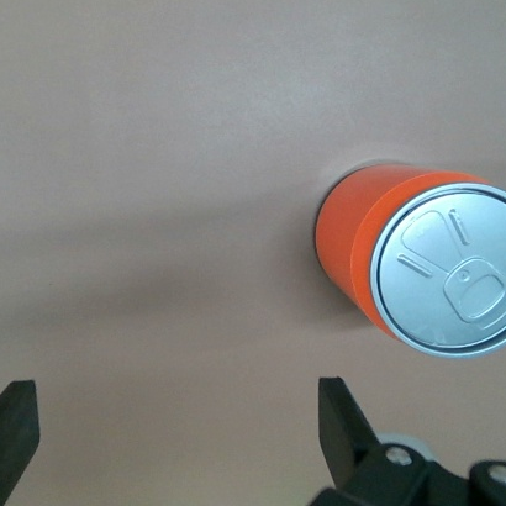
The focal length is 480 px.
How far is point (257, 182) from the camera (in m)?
0.625
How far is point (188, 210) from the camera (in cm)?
63.1
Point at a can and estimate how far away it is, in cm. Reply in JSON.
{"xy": [438, 253], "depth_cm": 43.1}
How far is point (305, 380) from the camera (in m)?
0.665
